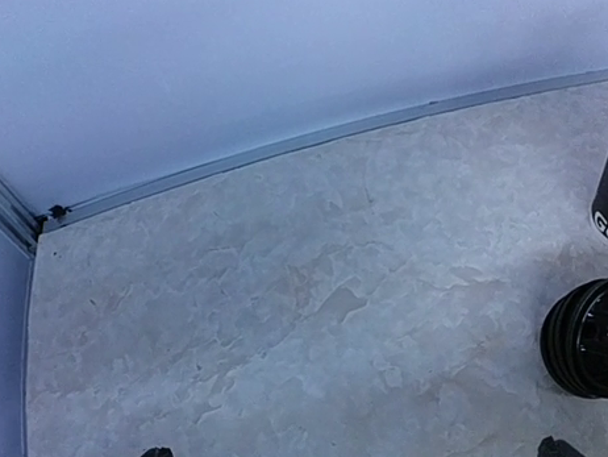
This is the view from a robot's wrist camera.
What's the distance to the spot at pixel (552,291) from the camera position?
36.4 cm
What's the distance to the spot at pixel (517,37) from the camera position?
48.0 cm
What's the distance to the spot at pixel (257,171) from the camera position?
50.2 cm
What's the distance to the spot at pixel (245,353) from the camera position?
38.5 cm
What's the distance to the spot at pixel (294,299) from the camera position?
40.6 cm
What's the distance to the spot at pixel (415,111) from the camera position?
52.7 cm
